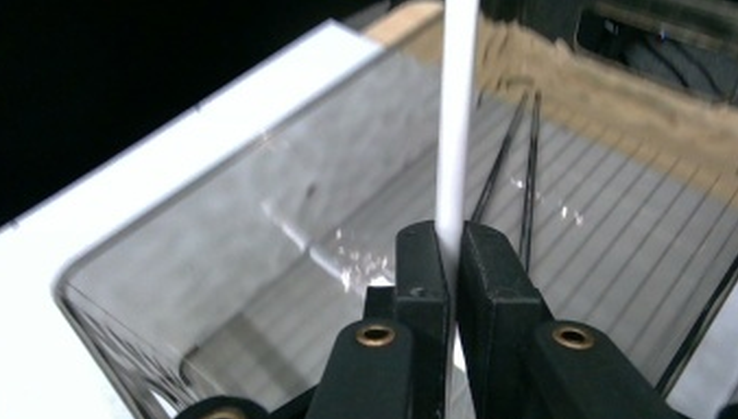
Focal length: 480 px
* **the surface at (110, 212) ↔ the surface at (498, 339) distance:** 264mm
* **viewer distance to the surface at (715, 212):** 215mm
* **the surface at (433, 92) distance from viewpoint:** 251mm
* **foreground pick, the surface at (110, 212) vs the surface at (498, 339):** the surface at (498, 339)
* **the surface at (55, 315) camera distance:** 238mm
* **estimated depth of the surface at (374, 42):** 343mm
